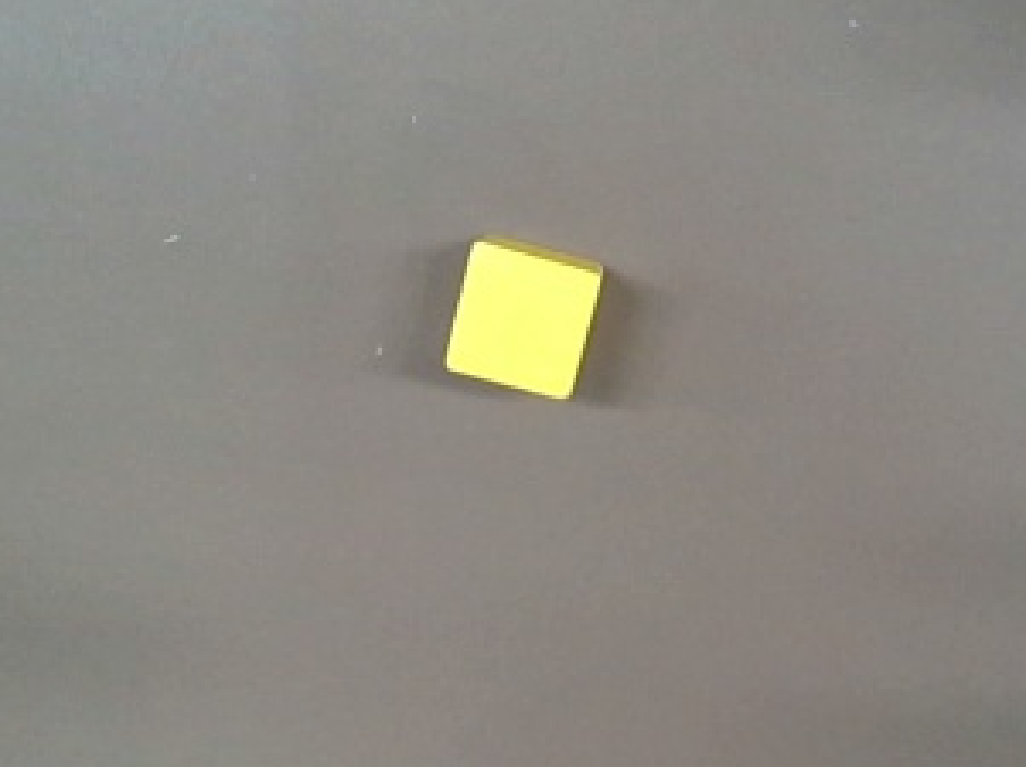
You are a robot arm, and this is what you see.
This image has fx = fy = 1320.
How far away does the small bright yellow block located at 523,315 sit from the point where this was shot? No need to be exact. 50 centimetres.
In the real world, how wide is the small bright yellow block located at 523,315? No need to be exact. 5 centimetres.
